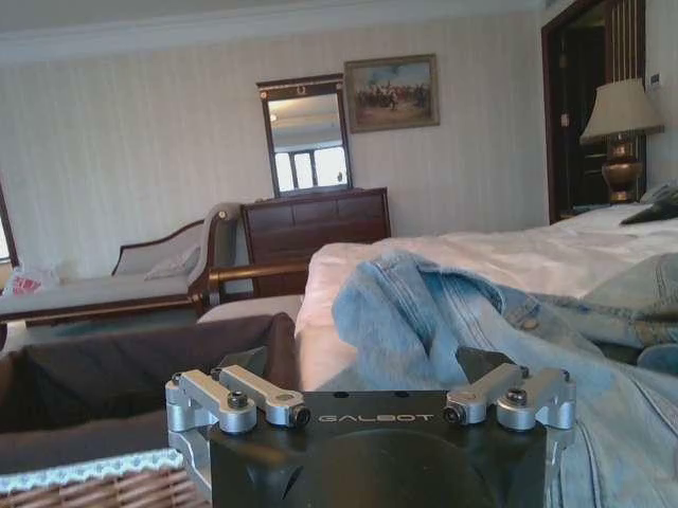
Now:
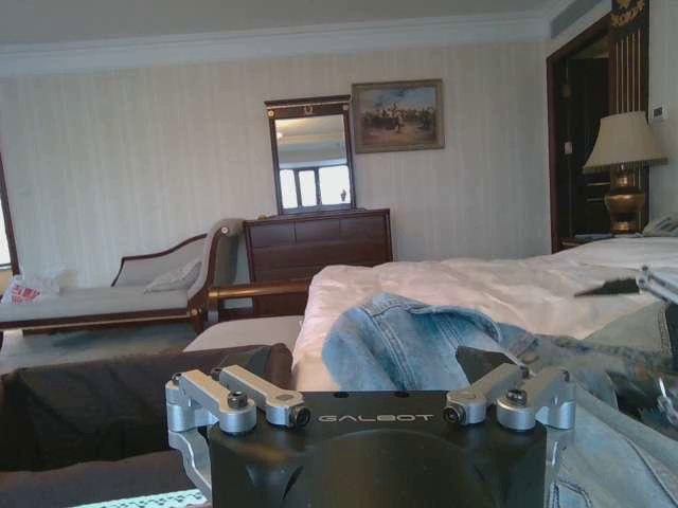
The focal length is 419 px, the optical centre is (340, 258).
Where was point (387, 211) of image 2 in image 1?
[384, 190]
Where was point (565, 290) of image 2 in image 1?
[563, 256]
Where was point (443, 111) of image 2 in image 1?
[437, 87]
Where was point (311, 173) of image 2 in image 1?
[307, 155]
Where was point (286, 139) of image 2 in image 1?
[280, 122]
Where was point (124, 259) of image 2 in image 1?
[123, 248]
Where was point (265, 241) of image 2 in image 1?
[263, 225]
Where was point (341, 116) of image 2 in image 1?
[335, 96]
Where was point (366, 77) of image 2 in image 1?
[358, 55]
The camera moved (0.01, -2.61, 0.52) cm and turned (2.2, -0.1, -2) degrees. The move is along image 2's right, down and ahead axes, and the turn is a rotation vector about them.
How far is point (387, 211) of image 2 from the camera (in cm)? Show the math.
In image 1: (384, 190)
Lens distortion: small
Without the rotation = (384, 190) rotated by (-2.2, 0.1, 2) degrees = (387, 208)
Shift in y = 208 − 211 = -3 px, too small to triangulate
Estimated depth ≈ 326.0 cm
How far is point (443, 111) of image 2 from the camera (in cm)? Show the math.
In image 1: (437, 87)
Lens distortion: small
Without the rotation = (437, 87) rotated by (-2.2, 0.1, 2) degrees = (442, 109)
Shift in y = 109 − 111 = -2 px, too small to triangulate
Estimated depth ≈ 366.9 cm
